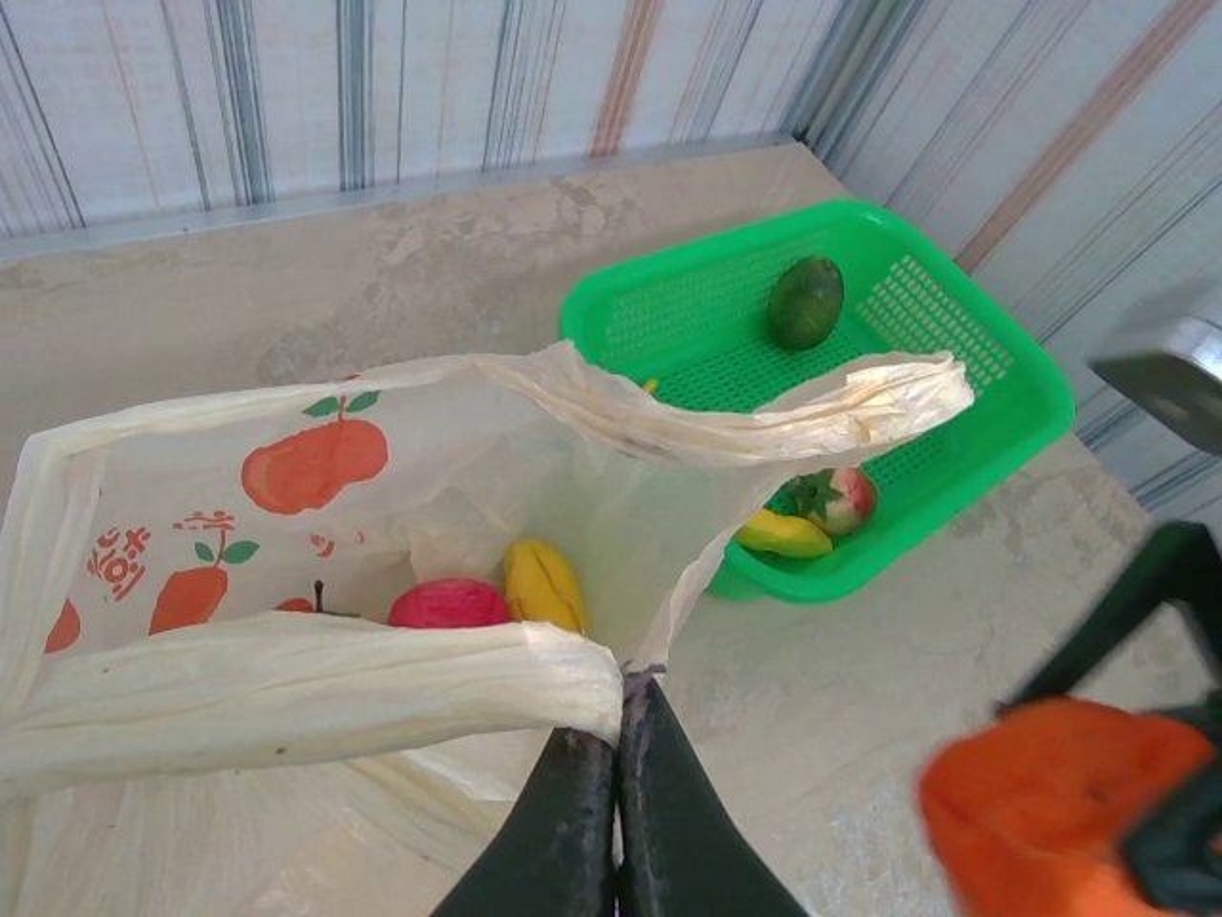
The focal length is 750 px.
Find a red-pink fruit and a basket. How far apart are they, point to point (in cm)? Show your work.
Red-pink fruit: at (443, 602), depth: about 38.5 cm
Basket: at (673, 316), depth: about 57.5 cm
Difference across the image: about 22.8 cm
Depth difference = 57.5 - 38.5 = 19.0 cm
Total distance = sqrt(difference across the image^2 + depth difference^2) = sqrt(22.8^2 + 19.0^2) = 29.7 cm
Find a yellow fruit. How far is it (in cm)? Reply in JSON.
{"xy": [541, 581], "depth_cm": 43.4}
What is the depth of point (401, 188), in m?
0.666
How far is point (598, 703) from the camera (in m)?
0.082
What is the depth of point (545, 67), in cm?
66.3
